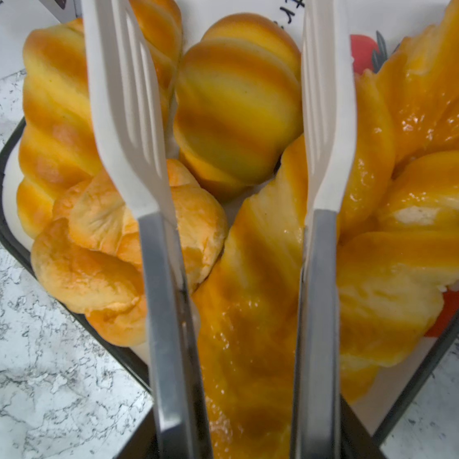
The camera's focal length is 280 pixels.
Please estimate how far the fake bread @ column 237, row 101 lies ahead of the gripper tips along its pointing axis. No need to be exact. Reply in plain English.
Still 7cm.
If I want the jaws centered on the fake bread @ column 237, row 101 vertically in the wrist view, how far up or down do I go? No need to be exact. Reply in plain English.
Shift 8cm up to line up.
